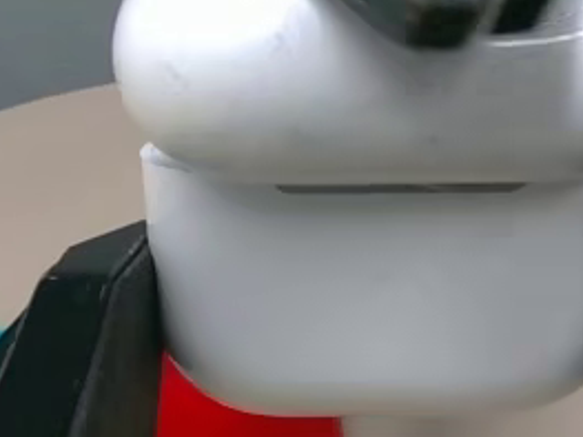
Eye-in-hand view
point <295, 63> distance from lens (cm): 6.7
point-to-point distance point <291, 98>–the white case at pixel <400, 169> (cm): 1.1
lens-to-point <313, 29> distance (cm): 6.7
